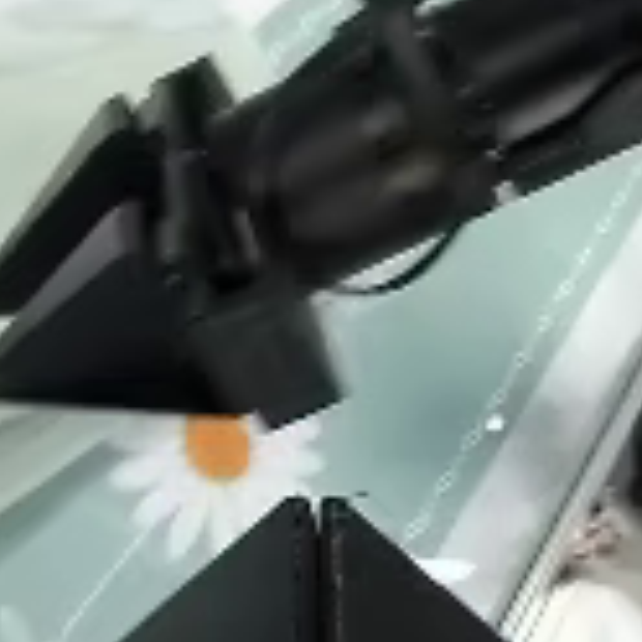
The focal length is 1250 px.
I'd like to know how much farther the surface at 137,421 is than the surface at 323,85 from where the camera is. 24.3 cm.
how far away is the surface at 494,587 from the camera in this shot 67.3 cm.
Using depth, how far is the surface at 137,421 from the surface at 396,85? 29.3 cm.
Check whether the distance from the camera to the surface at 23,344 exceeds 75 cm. Nope.
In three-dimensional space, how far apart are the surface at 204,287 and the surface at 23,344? 5.8 cm.
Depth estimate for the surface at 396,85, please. 31.3 cm.
